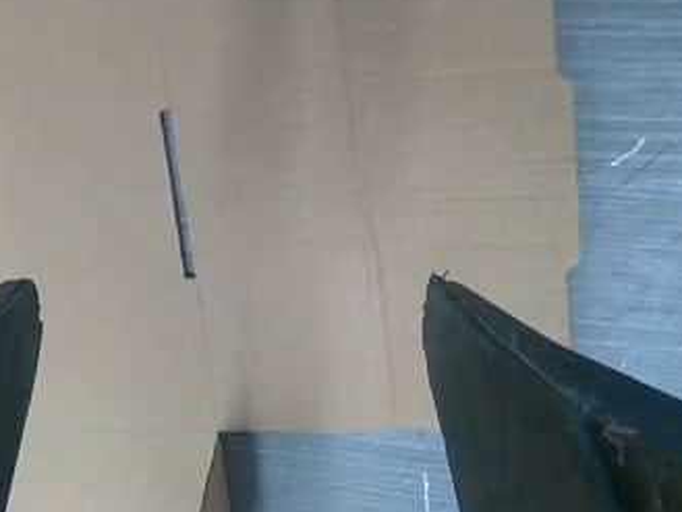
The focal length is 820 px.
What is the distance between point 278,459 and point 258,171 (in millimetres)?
109

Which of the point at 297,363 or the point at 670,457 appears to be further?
the point at 297,363

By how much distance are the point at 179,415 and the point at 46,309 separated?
0.064 meters

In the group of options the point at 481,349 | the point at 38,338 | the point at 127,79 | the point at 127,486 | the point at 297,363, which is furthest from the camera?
the point at 127,486

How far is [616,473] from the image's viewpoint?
8.0 cm

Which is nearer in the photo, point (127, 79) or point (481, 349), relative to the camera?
point (481, 349)

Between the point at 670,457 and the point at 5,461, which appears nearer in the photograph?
the point at 670,457

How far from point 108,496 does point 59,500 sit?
0.023 metres

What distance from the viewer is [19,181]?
0.284 metres

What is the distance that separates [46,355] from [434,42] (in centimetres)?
18.4

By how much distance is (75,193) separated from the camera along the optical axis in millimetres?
283

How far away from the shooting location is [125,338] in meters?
0.299

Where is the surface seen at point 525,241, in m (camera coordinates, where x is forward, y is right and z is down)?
(0.270, 0.058, -0.005)

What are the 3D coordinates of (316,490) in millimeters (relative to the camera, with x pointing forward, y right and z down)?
(309, -10, 86)

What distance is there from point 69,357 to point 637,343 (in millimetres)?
200

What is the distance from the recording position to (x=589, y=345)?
0.278 meters

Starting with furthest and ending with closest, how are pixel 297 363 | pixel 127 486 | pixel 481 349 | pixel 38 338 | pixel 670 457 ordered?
pixel 127 486, pixel 297 363, pixel 38 338, pixel 481 349, pixel 670 457

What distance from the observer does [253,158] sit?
27.1cm

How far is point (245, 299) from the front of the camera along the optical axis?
0.945 ft

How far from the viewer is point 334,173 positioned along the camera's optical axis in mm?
270

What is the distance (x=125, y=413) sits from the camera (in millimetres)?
309

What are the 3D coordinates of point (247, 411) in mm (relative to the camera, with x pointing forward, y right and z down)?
(302, -35, 57)

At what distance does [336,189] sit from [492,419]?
16.4cm
